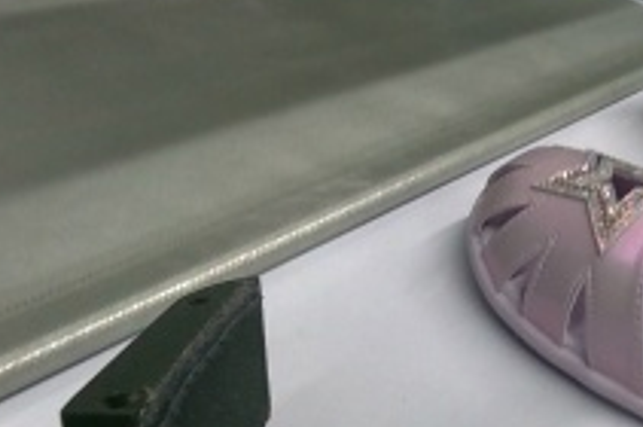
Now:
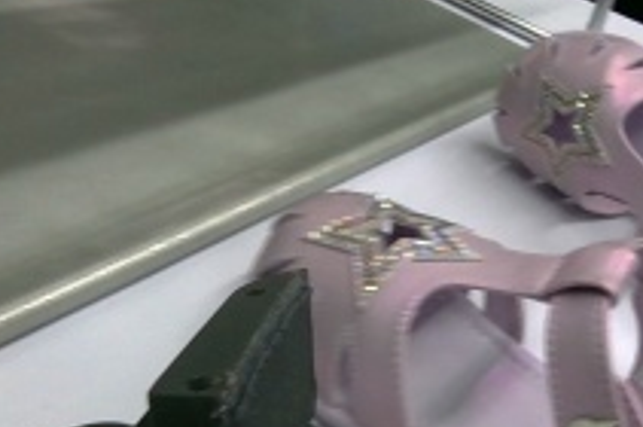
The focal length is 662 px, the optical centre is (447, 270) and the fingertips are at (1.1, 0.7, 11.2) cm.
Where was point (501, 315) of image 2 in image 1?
out of view
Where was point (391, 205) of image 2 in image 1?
[609, 160]
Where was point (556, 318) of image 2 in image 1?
out of view
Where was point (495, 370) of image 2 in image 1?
out of view
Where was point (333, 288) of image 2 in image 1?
[568, 233]
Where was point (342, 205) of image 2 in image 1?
[563, 158]
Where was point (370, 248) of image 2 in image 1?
[604, 196]
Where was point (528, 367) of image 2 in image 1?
out of view
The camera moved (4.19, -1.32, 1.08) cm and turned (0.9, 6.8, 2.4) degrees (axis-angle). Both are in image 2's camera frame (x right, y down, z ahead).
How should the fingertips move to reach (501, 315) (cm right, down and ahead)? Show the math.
Same point in image 1: out of view, so can't triangulate
Estimated depth ≈ 21.4 cm
Right of the camera = (x - centre x) * depth / focal length = (501 - 447) * 21.4 / 662 = 1.7 cm
Down from the camera = (y - centre y) * depth / focal length = (315 - 270) * 21.4 / 662 = 1.5 cm
From the fingertips = (right, down, depth) - fingertips = (1.7, 1.5, 21.4) - (1.1, 0.7, 11.2) = (0.6, 0.8, 10.2) cm
Would closing now pinch that exact spot? no
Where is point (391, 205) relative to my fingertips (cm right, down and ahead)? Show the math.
Same point in image 1: (609, 160)
Lens distortion: small
Without the rotation = (609, 160) rotated by (-0.9, -6.8, -2.4) degrees = (523, 168)
Shift in x = 523 - 391 = 132 px
Pixels from centre = 523 - 447 = 76 px
Depth = (focal length * move right - pixels from centre * move ahead) / shift = (662 * 4.19 - 76 * 1.08) / 132 = (2773.78 - 82.08) / 132 = 2691.7 / 132 = 20.4 cm
Right of the camera = (x - centre x) * depth / focal length = (391 - 447) * 20.4 / 662 = -1.7 cm
Down from the camera = (y - centre y) * depth / focal length = (205 - 270) * 20.4 / 662 = -2.0 cm
From the fingertips = (right, down, depth) - fingertips = (-1.7, -2.0, 20.4) - (1.1, 0.7, 11.2) = (-2.8, -2.7, 9.2) cm
Would closing now pinch that exact spot? no
